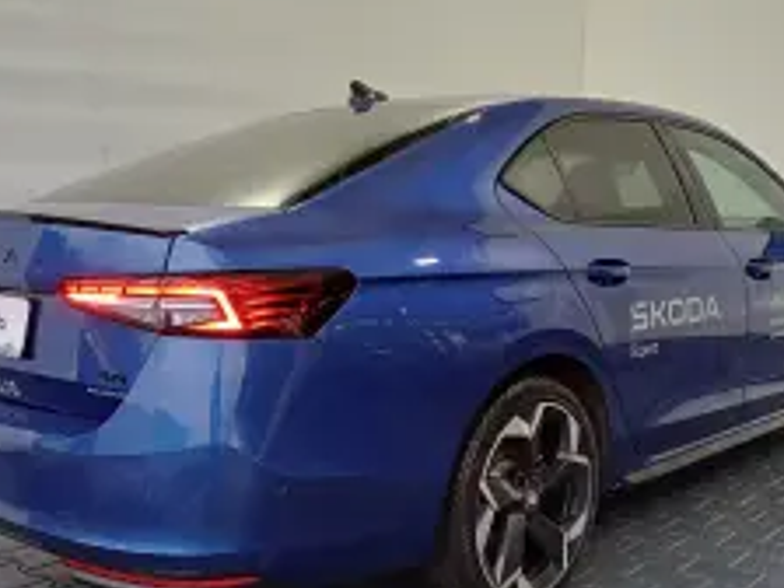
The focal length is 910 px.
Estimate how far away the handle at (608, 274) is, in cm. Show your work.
Edge pixels: (585, 272), (631, 272)
Physical size ≈ 12.5 cm
Apparent size = 631 - 585 = 46 px
Distance from the camera = focal length · physical size / apparent size = 910 · 12.5 / 46 = 247.3 cm
